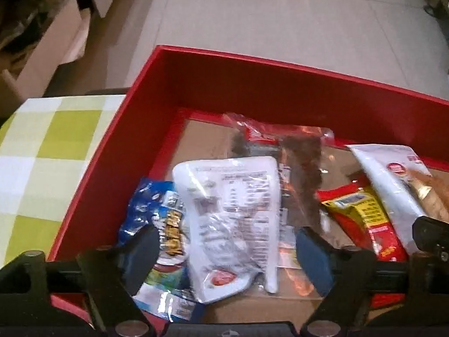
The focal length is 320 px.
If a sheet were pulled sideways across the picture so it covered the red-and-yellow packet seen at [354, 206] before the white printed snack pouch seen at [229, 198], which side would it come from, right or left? right
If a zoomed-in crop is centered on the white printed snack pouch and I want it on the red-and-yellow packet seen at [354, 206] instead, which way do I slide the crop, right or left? right
